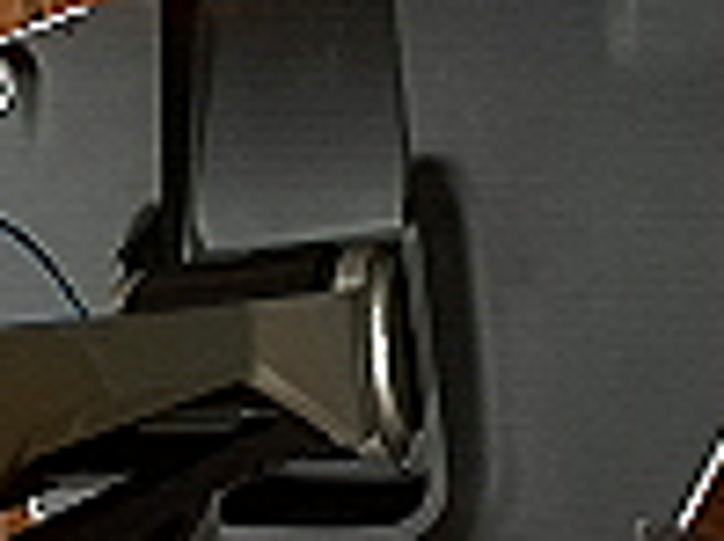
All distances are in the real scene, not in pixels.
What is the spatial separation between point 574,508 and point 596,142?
20.4 cm

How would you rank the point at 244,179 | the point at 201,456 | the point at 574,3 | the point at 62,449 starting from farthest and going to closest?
1. the point at 244,179
2. the point at 574,3
3. the point at 201,456
4. the point at 62,449

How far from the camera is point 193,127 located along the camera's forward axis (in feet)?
1.700

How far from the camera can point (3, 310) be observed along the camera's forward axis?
52.5 centimetres

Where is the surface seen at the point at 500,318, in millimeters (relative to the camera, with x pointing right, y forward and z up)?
(79, 384, -27)

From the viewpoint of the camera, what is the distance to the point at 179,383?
22.2cm

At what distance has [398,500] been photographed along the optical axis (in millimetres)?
397

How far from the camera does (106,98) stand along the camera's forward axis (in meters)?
0.510

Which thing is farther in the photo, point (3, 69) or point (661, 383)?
point (3, 69)

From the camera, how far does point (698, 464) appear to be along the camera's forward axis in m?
0.352

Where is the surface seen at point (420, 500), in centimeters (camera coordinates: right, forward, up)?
(3.3, 38.4, -13.1)

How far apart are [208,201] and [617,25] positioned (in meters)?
0.303

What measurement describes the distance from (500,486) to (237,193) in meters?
0.273

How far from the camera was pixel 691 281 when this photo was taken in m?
0.363

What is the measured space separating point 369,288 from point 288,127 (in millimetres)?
198

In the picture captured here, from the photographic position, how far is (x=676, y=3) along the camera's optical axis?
1.252 feet

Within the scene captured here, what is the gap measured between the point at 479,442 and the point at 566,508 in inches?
2.19

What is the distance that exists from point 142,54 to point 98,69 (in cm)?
4.3

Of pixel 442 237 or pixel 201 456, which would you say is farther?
pixel 442 237

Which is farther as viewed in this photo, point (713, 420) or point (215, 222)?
point (215, 222)

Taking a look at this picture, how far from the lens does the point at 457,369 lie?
385mm

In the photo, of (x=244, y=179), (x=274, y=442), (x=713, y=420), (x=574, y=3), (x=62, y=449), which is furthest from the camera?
(x=244, y=179)

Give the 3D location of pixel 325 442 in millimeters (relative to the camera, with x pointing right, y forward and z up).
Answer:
(-17, 309, -80)
